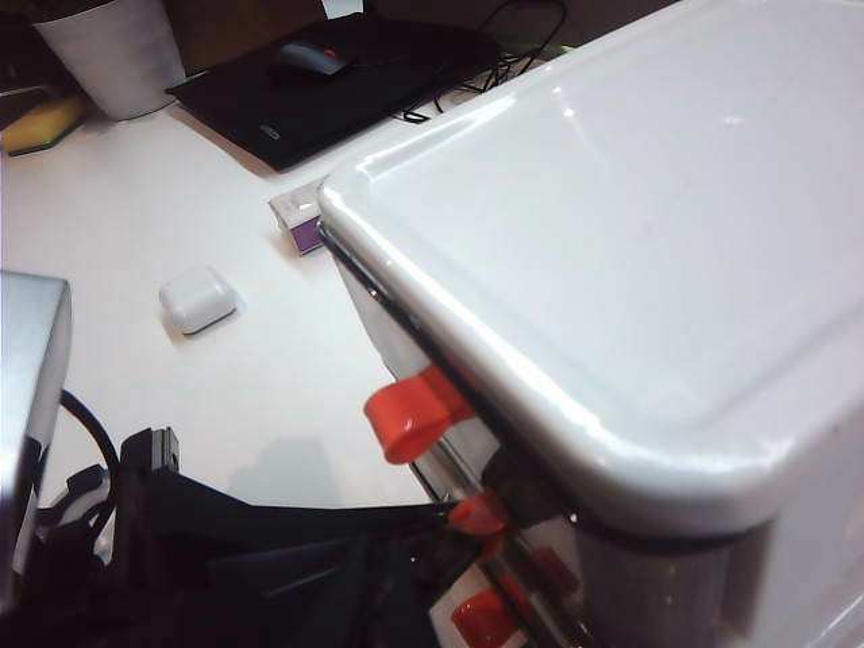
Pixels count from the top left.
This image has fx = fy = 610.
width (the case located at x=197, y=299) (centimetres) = 5
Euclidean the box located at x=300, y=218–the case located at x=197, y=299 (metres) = 0.09
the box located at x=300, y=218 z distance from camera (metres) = 0.44
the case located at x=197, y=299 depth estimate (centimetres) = 40
